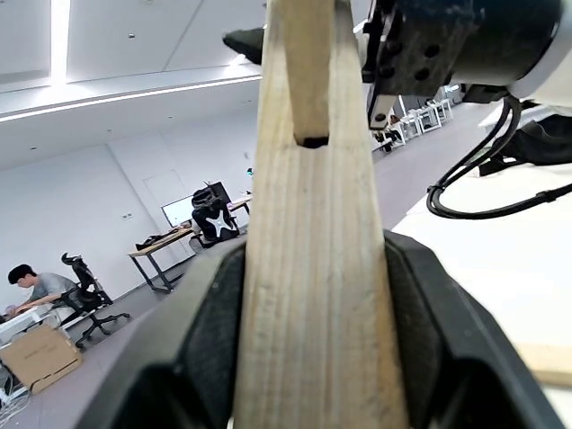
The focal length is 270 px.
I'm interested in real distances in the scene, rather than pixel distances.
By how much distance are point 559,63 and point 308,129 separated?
0.570 feet

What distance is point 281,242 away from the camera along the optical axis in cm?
8.0

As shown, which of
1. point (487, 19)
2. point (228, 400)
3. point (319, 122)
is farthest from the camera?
point (487, 19)

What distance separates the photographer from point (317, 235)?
8.0cm

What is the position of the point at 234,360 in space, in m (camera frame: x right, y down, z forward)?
(-0.013, 0.036, 0.066)

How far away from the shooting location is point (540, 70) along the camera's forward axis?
159mm

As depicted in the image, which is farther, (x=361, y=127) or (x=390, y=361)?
(x=361, y=127)

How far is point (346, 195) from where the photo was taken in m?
0.085

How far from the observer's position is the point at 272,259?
78 millimetres

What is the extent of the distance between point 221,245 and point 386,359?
0.054 metres

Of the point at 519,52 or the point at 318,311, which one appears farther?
the point at 519,52

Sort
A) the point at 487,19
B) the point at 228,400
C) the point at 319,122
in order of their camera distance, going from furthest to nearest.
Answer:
the point at 487,19
the point at 319,122
the point at 228,400

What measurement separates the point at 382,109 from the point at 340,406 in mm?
155

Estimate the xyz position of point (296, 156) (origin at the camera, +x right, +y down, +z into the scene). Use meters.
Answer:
(0.004, -0.019, 0.092)

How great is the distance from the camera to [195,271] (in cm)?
6.9

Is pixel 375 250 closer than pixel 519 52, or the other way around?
pixel 375 250

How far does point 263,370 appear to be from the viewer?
2.57 inches

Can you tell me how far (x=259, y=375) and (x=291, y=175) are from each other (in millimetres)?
58

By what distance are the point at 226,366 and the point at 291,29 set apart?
0.281ft

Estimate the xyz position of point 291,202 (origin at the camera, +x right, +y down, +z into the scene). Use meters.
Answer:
(0.002, -0.004, 0.085)

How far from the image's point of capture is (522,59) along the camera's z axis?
0.514 ft

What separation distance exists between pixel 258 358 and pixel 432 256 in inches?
1.98

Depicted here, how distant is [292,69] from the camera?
7.9 cm
